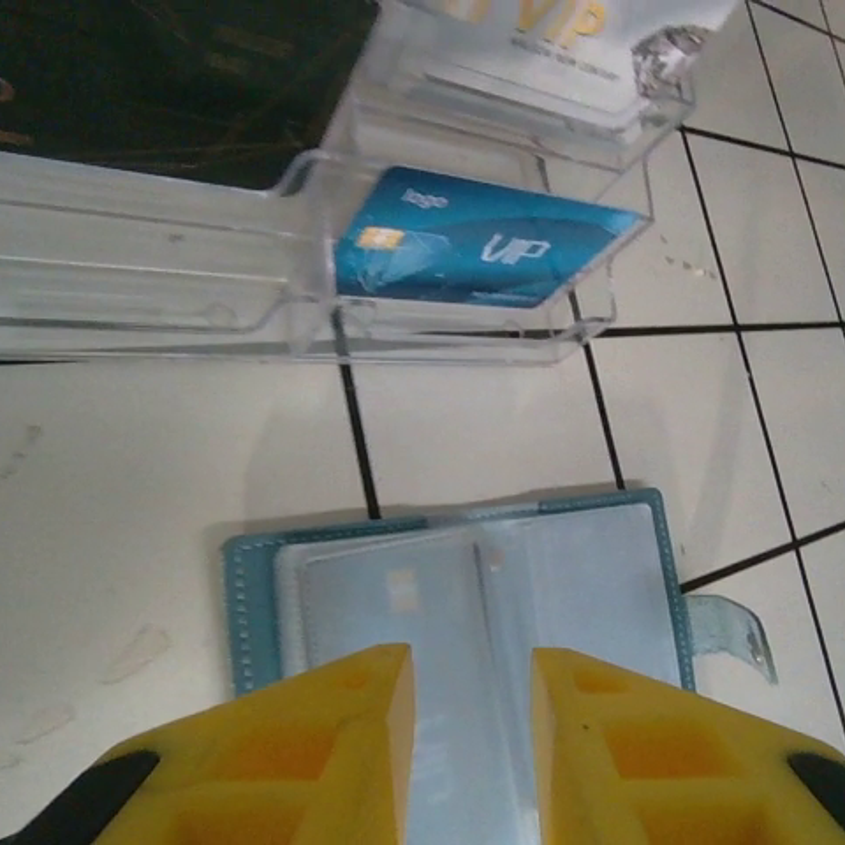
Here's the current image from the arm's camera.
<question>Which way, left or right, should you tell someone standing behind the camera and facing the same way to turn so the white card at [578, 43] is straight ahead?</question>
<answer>right</answer>
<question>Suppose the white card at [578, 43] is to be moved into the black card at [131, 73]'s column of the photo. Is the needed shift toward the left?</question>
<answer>yes</answer>
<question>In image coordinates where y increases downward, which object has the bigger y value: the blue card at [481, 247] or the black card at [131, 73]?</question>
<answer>the blue card</answer>
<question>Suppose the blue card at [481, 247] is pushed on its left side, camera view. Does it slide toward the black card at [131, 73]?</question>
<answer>no</answer>
